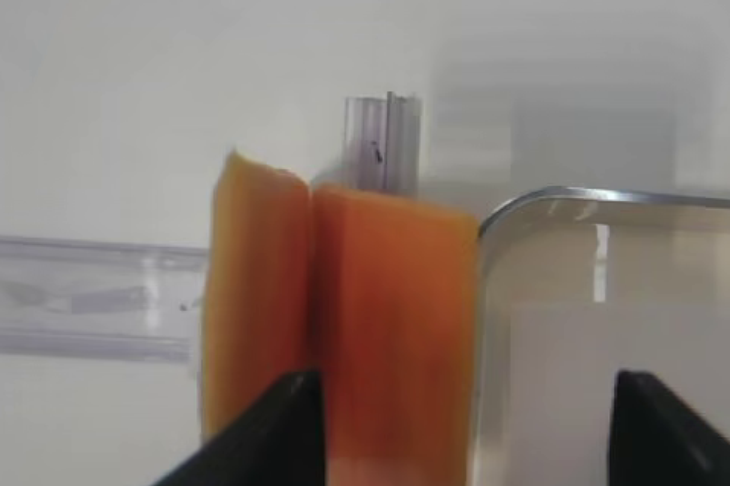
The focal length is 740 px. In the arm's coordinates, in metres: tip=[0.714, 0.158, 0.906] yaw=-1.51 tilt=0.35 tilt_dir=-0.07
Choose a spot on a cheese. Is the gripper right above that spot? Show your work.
Cheese: pixel (386, 369)
Where the gripper would land: (460, 364)
Error right in the picture ≈ -0.016 m
Error up in the picture ≈ -0.006 m
Picture right, in the arm's axes = (cos(yaw), sin(yaw)) = (cos(-1.51), sin(-1.51)) = (0.061, -0.998)
Picture up, in the arm's axes = (-sin(yaw), cos(yaw)) = (0.998, 0.061)
Move = error right × picture right + error up × picture up = -0.016 × (0.061, -0.998) + (-0.006) × (0.998, 0.061) = (-0.007, 0.016) m
New position = tip + move = (0.714, 0.158) + (-0.007, 0.016) = (0.707, 0.174) m
Length of the move = √((-0.007)² + 0.016²) = 0.017 m
Lined up (within 0.02 m)? 0.017 < 0.02, so yes
